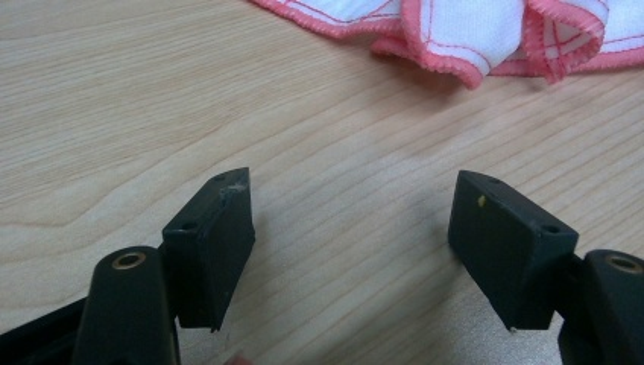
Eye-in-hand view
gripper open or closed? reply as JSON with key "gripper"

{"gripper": "open"}

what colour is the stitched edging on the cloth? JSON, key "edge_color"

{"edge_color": "pink"}

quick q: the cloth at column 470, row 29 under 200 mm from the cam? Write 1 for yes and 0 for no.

1

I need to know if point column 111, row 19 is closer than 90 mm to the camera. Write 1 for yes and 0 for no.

0

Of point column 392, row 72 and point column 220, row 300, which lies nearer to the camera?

Point column 220, row 300

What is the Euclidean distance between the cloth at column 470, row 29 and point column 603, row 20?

44 mm

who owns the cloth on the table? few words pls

Can't tell from the photo.

